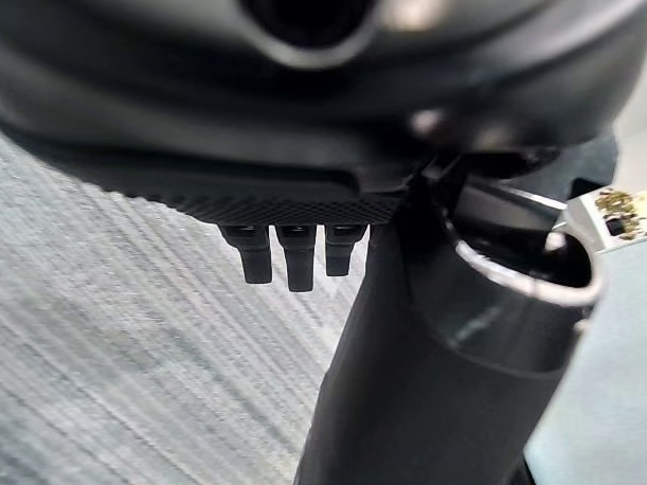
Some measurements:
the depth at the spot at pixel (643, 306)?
Roughly 445 mm from the viewpoint.

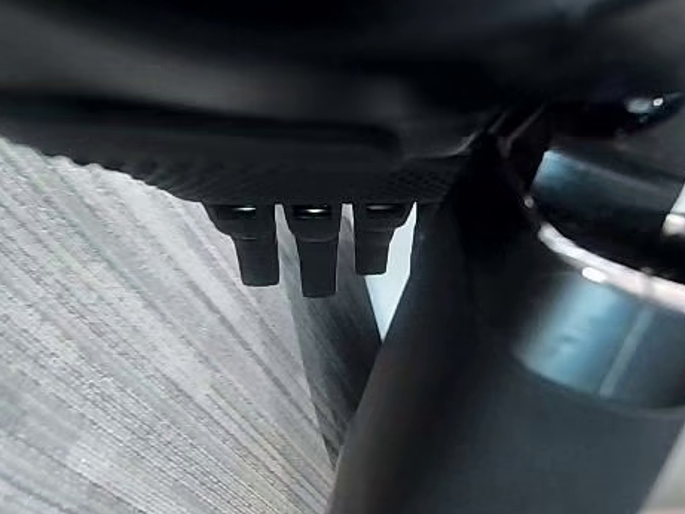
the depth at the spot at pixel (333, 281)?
Roughly 147 mm from the viewpoint.

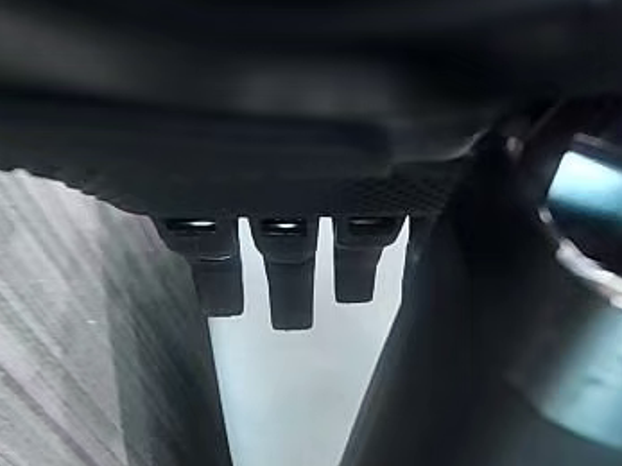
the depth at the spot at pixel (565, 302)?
Roughly 49 mm from the viewpoint.

